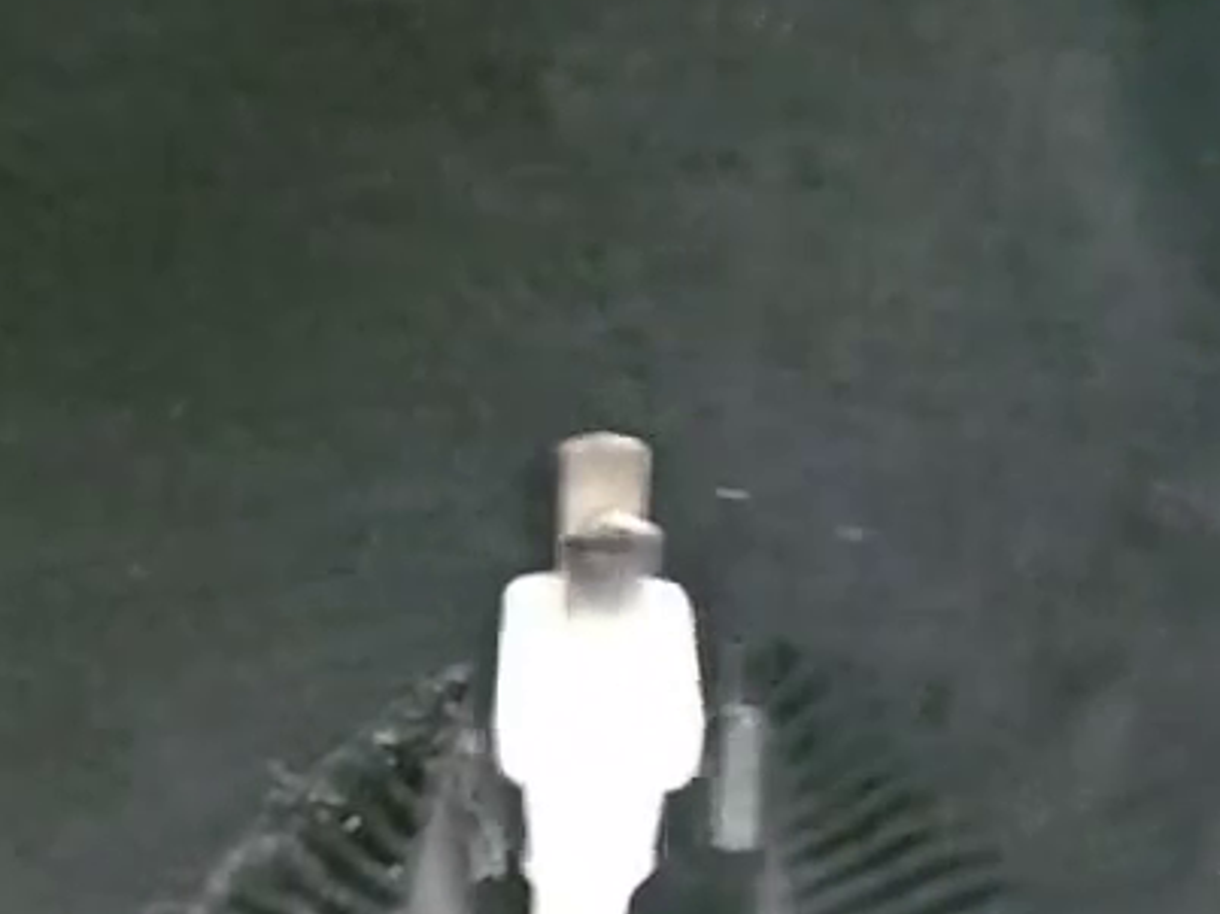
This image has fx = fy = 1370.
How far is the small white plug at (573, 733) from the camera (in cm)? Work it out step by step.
True span ≈ 1.7 cm
Edges: (493, 733), (705, 733)
Span in pixels = 705 − 493 = 212 px
Depth = focal length × true span / span in pixels = 1370 × 1.7 / 212 = 11.0 cm
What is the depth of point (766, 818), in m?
0.105
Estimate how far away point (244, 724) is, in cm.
11.4
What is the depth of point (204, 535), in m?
0.109
